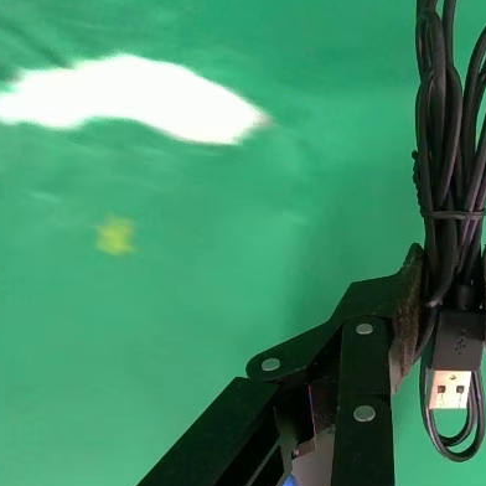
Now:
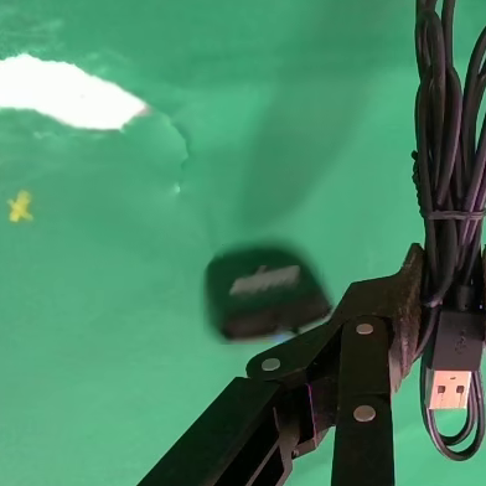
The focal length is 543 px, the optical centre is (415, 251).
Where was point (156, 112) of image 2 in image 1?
[277, 123]
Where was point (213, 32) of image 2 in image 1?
[349, 25]
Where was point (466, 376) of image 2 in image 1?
moved
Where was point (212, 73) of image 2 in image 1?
[345, 76]
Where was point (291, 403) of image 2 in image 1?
on the gripper
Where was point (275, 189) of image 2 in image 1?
[410, 219]
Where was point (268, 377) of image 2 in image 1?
on the gripper
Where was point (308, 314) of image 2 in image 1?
hidden
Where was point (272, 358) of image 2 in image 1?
on the gripper
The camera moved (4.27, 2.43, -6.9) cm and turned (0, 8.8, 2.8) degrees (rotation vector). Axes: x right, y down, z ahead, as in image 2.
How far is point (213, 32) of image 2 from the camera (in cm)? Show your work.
Same point in image 1: (349, 25)
Lens distortion: small
Without the rotation = (349, 25) rotated by (0, -8.8, -2.8) degrees = (251, 23)
Parallax in x = 251 - 213 = 38 px
Pixels from centre = 251 - 415 = -164 px
Depth = (focal length · move right - pixels from centre · move ahead) / parallax = (543 · 4.27 - (-164) · (-6.9)) / 38 = (2318.61 - 1131.6) / 38 = 1187.01 / 38 = 31.2 cm
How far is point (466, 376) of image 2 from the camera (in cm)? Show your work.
Same point in image 1: it moved, so can't triangulate
Depth by eye ≈ 14.7 cm
